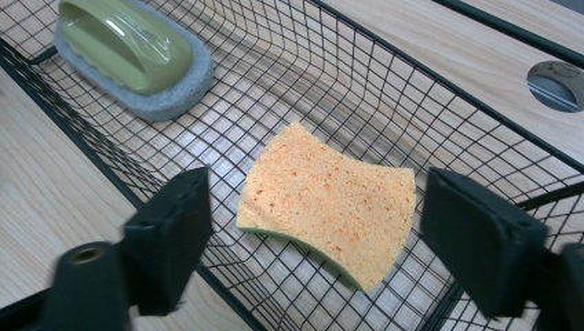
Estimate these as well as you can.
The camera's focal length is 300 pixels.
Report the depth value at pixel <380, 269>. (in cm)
Approximately 16.1 cm.
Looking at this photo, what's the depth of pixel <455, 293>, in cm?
About 17.9 cm from the camera.
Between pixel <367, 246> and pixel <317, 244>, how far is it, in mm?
That's roughly 27 mm.
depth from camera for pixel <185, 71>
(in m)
Depth: 0.222 m.
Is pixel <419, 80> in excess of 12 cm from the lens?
yes
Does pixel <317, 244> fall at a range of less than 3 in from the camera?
no
